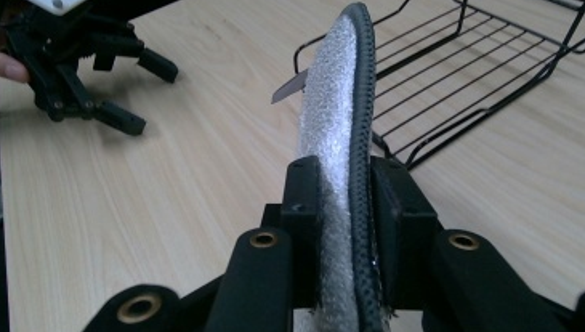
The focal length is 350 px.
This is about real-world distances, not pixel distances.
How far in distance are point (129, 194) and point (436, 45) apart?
1.091ft

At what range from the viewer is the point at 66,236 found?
0.284 metres

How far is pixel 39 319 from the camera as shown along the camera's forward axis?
24.3cm

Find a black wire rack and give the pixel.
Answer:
[483,71]

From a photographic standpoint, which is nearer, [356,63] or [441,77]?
[356,63]

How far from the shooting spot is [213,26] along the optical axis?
1.520ft

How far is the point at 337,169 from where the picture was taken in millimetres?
95

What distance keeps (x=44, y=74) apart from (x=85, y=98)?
35mm

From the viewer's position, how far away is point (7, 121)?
40.3 centimetres

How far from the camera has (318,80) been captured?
138 millimetres

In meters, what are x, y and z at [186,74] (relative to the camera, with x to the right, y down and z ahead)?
(-0.120, -0.105, 0.401)

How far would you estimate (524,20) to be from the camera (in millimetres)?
364

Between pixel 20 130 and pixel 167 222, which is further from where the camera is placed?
pixel 20 130

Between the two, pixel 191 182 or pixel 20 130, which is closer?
pixel 191 182

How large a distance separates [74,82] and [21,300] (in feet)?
0.586

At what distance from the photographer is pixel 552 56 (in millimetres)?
320

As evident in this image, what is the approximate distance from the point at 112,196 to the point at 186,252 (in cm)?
9.7

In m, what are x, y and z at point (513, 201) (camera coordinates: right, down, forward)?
(0.154, 0.025, 0.234)
